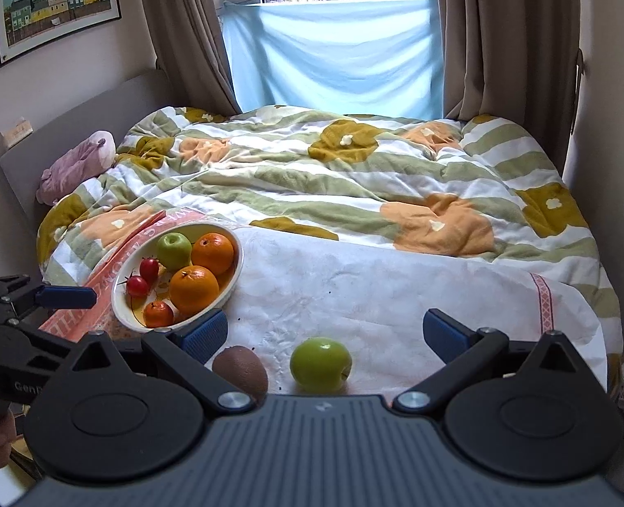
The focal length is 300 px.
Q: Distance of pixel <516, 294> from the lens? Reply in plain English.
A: Roughly 30.9 cm.
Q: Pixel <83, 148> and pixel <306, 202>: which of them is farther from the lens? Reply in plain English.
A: Pixel <83, 148> is further.
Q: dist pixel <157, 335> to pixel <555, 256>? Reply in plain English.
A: ~72.8 cm
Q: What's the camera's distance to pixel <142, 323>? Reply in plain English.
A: Looks like 34.5 cm.
